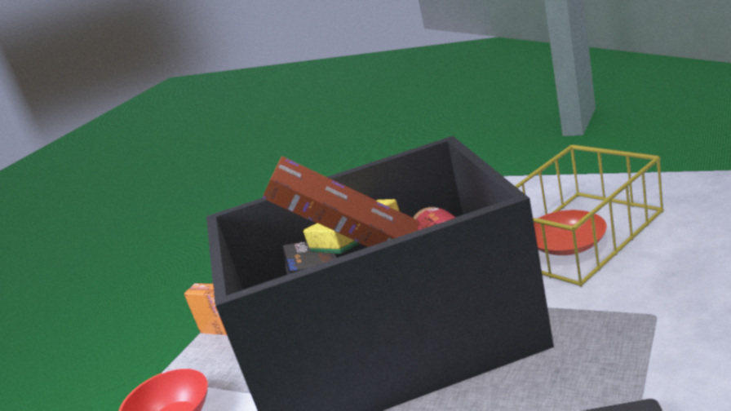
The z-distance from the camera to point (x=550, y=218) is 118 cm.
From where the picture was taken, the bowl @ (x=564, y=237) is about 115 cm away.
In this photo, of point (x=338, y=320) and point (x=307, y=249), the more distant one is point (x=307, y=249).
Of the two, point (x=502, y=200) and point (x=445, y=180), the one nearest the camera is point (x=502, y=200).
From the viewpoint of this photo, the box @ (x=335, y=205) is 90 cm away.
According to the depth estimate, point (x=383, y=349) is 87 cm from the camera.
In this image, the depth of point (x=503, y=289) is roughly 88 cm.
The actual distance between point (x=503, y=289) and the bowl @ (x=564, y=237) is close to 32 cm.
